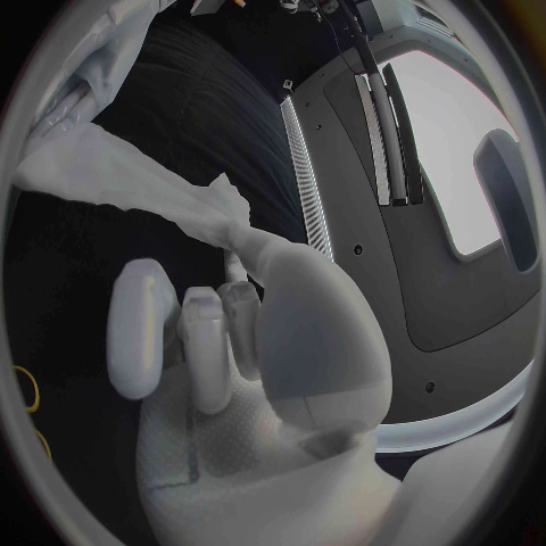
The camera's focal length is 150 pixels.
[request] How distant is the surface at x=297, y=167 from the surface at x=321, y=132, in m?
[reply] I get 0.492 m.
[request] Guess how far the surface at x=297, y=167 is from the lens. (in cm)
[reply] Roughly 177.7 cm from the viewpoint.
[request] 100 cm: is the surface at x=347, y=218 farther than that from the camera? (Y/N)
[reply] Y
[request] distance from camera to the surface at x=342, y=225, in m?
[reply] Close to 1.307 m.
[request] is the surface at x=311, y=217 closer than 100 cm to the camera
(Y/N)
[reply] N
